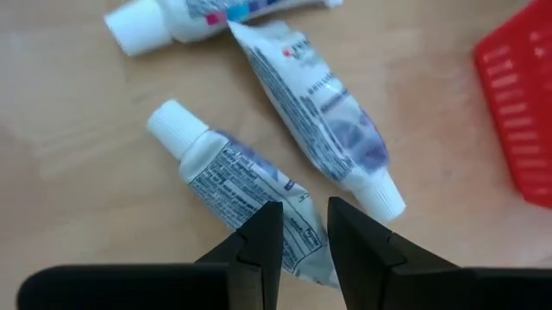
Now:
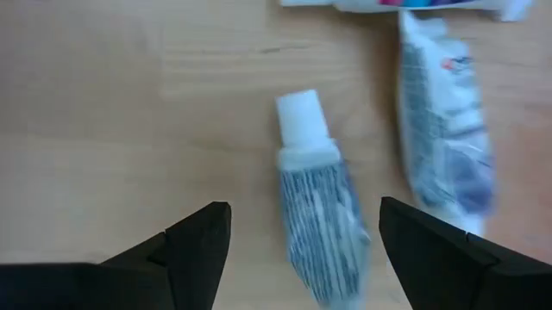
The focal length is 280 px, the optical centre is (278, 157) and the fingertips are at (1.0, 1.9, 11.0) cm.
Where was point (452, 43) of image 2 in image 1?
[290, 35]
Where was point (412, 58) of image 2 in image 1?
[255, 58]
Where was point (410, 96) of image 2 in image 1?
[273, 90]
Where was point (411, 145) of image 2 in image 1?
[298, 131]
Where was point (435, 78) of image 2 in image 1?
[283, 67]
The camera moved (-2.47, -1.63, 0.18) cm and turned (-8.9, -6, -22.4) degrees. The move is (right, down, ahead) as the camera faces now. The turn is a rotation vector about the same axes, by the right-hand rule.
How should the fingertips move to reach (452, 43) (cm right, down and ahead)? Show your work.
Match in image 1: (290, 35)
Lens distortion: small
Corrected for the turn = (290, 35) rotated by (8.9, 6, 22.4) degrees = (381, -1)
Parallax in x = 381 - 452 = -71 px
Pixels from centre = 381 - 278 = 103 px
Depth = (focal length · move right - pixels from centre · move ahead) / parallax = (280 · (-2.47) - 103 · 0.18) / (-71) = (-691.6 - 18.54) / (-71) = -710.14 / (-71) = 10.0 cm
Right of the camera = (x - centre x) · depth / focal length = (452 - 278) · 10.0 / 280 = 6.2 cm
Down from the camera = (y - centre y) · depth / focal length = (43 - 157) · 10.0 / 280 = -4.1 cm
Offset = (right, down, depth) - fingertips = (6.2, -4.1, 10.0) - (1.0, 1.9, 11.0) = (5.2, -6.0, -1.0) cm
If I closed now, would that point be between the fingertips? no
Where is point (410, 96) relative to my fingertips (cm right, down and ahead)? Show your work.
Match in image 1: (273, 90)
Lens distortion: small
Corrected for the turn = (273, 90) rotated by (8.9, 6, 22.4) degrees = (338, 51)
Parallax in x = 338 - 410 = -72 px
Pixels from centre = 338 - 278 = 60 px
Depth = (focal length · move right - pixels from centre · move ahead) / parallax = (280 · (-2.47) - 60 · 0.18) / (-72) = (-691.6 - 10.8) / (-72) = -702.4 / (-72) = 9.8 cm
Right of the camera = (x - centre x) · depth / focal length = (410 - 278) · 9.8 / 280 = 4.6 cm
Down from the camera = (y - centre y) · depth / focal length = (96 - 157) · 9.8 / 280 = -2.1 cm
Offset = (right, down, depth) - fingertips = (4.6, -2.1, 9.8) - (1.0, 1.9, 11.0) = (3.6, -4.0, -1.2) cm
If I closed now, would that point be between the fingertips? no
